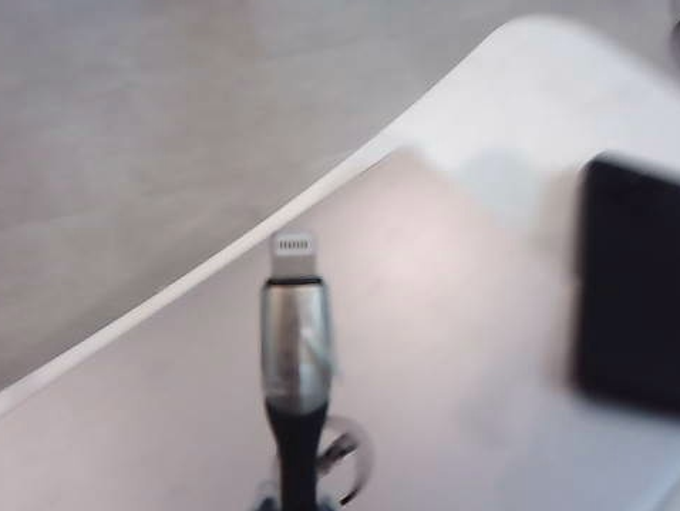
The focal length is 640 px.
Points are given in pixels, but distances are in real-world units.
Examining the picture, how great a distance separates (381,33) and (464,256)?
4.260 ft

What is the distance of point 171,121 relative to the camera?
1368mm

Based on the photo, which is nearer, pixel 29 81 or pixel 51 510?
pixel 51 510

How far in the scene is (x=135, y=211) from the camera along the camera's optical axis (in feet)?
4.060

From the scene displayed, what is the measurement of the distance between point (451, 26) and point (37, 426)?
1467 millimetres

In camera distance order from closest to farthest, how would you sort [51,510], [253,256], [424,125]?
[51,510] < [253,256] < [424,125]

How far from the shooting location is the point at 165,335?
32.1cm

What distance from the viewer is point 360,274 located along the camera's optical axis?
344 mm

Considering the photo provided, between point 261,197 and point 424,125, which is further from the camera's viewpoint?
point 261,197

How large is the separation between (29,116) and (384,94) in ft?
2.451

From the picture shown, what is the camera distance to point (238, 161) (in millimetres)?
1312

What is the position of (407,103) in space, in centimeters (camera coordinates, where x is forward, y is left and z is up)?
(141.1, -14.8, 33.3)

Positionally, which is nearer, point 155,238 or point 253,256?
point 253,256

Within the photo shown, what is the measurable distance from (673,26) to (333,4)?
32.70 inches

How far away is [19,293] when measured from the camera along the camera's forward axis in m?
1.133

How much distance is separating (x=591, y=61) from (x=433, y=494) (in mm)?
340

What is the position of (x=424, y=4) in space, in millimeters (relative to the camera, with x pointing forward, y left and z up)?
(1601, -209, 618)

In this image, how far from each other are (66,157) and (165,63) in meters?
0.323

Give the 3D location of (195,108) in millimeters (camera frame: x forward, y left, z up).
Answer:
(1388, 306, 311)

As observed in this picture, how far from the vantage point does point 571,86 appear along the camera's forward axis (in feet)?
1.497

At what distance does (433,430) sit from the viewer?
0.299 meters

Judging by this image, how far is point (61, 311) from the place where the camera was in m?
1.117

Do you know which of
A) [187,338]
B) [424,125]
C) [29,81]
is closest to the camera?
[187,338]
